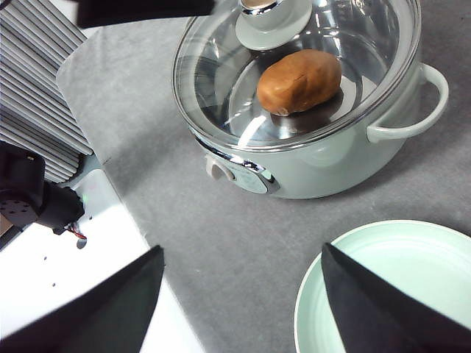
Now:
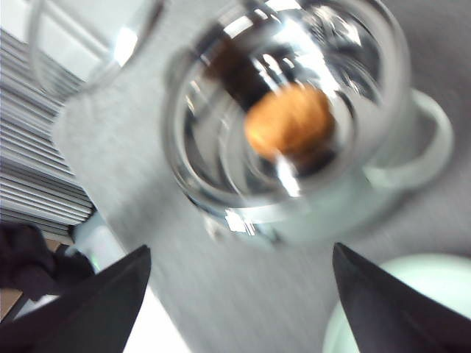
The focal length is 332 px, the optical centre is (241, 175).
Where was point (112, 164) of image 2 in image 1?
[116, 112]
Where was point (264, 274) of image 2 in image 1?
[251, 225]
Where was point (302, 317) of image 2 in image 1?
[281, 265]
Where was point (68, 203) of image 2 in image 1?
[54, 161]
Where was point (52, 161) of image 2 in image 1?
[46, 115]
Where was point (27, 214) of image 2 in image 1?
hidden
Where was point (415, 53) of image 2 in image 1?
[423, 43]
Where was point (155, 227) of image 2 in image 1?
[151, 174]
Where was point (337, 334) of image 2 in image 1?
[313, 279]
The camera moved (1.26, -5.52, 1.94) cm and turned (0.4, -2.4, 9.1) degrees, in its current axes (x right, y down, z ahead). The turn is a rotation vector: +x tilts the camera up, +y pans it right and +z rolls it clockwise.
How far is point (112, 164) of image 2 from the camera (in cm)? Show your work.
In image 1: (116, 112)
Lens distortion: small
Without the rotation = (116, 112) rotated by (-0.4, 2.4, -9.1) degrees = (124, 134)
Disparity in y = 134 − 164 = -30 px
Pixels from centre = 134 − 175 = -41 px
Depth = (focal length × move down − pixels from centre × move ahead) ÷ disparity = (332 × (-5.52) − (-41) × 1.94) ÷ (-30) = (-1832.64 − (-79.54)) ÷ (-30) = -1753.1 ÷ (-30) = 58.4 cm
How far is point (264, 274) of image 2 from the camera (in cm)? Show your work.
In image 1: (251, 225)
Lens distortion: small
Without the rotation = (251, 225) rotated by (-0.4, 2.4, -9.1) degrees = (273, 224)
Disparity in y = 224 − 274 = -50 px
Pixels from centre = 224 − 175 = 49 px
Depth = (focal length × move down − pixels from centre × move ahead) ÷ disparity = (332 × (-5.52) − 49 × 1.94) ÷ (-50) = (-1832.64 − 95.06) ÷ (-50) = -1927.7 ÷ (-50) = 38.6 cm
